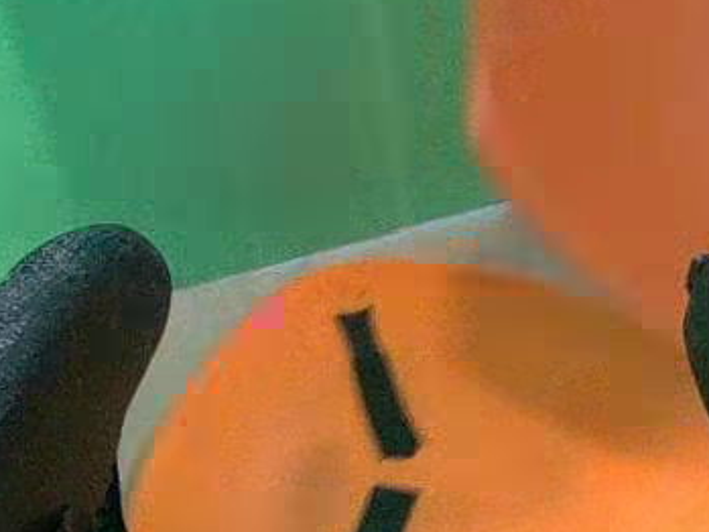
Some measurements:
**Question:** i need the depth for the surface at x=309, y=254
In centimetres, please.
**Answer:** 47.6 cm

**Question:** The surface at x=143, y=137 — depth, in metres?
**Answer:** 0.426 m

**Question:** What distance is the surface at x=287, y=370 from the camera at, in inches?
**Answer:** 13.1 in

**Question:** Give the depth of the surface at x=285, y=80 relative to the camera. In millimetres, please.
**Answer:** 423 mm

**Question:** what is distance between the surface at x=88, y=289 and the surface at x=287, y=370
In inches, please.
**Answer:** 10.1 in

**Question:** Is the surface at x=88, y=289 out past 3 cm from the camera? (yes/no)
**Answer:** yes

